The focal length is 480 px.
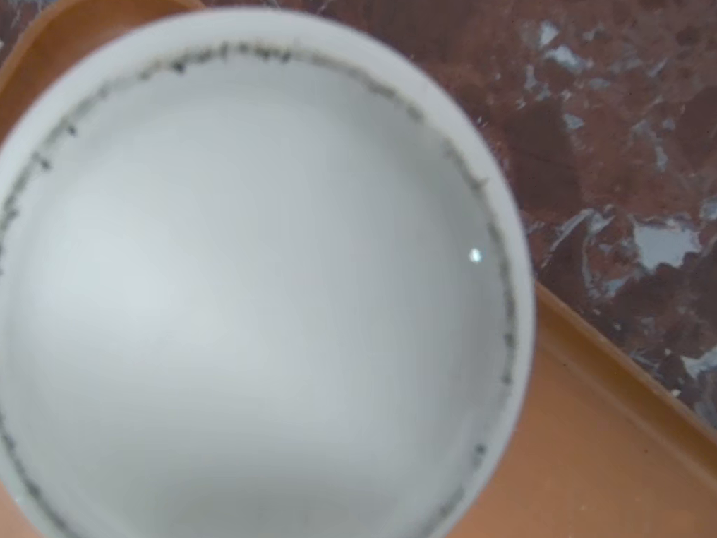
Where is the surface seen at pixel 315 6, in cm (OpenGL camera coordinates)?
(-1.4, 7.2, -14.2)

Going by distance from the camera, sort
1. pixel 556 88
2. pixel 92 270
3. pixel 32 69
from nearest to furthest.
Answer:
pixel 92 270, pixel 32 69, pixel 556 88

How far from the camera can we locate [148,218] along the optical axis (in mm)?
57

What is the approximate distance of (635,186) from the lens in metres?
0.173

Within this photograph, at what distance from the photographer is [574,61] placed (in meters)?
0.164

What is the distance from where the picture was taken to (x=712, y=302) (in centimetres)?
18.3

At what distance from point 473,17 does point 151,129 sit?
0.413 feet

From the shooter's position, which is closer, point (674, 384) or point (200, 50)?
point (200, 50)

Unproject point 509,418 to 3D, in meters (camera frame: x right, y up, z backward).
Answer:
(0.020, -0.019, -0.072)

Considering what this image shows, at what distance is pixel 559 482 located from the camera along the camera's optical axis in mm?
171

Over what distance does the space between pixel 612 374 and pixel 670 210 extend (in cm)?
5.1

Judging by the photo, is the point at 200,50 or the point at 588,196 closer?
the point at 200,50

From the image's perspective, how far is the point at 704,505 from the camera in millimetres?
184

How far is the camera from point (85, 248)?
55mm

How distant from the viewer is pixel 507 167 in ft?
0.530

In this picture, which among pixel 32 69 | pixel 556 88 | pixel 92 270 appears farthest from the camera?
pixel 556 88

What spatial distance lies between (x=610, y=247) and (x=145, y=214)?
0.154 meters

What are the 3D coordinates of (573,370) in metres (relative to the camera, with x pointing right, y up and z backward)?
(0.064, -0.030, -0.169)

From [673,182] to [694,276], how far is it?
1.13 inches

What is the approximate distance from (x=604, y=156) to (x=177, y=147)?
147 mm

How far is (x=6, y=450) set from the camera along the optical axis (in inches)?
2.06

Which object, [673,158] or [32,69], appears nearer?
[32,69]

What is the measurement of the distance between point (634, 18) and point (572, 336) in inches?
3.56
